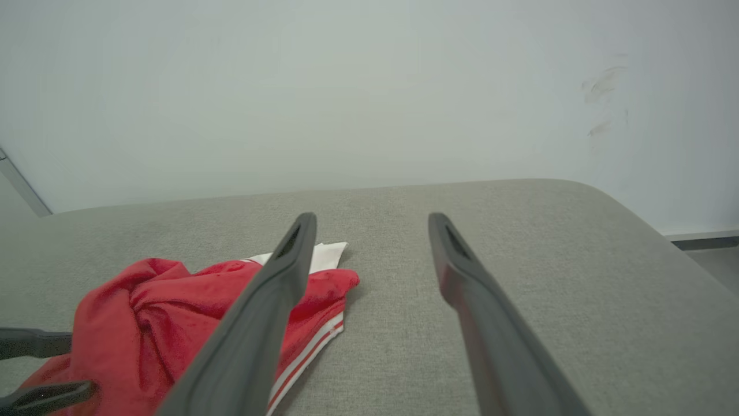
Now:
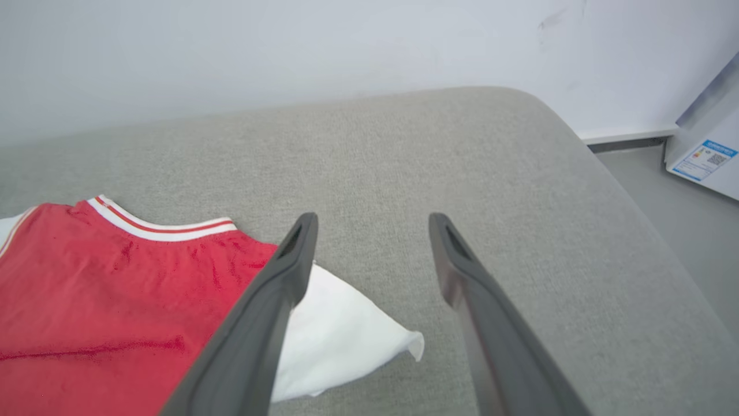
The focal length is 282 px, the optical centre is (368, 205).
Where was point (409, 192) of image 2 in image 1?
[496, 251]
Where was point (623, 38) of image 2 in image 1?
[671, 143]
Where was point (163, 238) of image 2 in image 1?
hidden
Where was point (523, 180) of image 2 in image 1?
[599, 248]
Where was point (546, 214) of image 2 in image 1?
[626, 276]
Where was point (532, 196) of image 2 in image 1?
[609, 261]
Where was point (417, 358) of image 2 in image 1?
hidden
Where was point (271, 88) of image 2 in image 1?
[360, 176]
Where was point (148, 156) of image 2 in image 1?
[276, 213]
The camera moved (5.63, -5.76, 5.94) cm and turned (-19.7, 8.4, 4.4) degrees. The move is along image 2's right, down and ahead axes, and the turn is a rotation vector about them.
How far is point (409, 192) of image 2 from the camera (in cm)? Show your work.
Same point in image 1: (496, 251)
Lens distortion: small
Corrected for the turn = (496, 251) rotated by (19.7, -8.4, -4.4) degrees = (449, 145)
Disparity in y = 145 - 192 = -47 px
Pixels from centre = 145 - 205 = -60 px
Depth = (focal length · move down - pixels from centre · move ahead) / disparity = (282 · (-5.76) - (-60) · 5.94) / (-47) = (-1624.32 - (-356.4)) / (-47) = -1267.92 / (-47) = 27.0 cm
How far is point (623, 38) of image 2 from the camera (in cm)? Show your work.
Same point in image 1: (671, 143)
Lens distortion: too large to triangulate
Depth by eye ≈ 52.7 cm
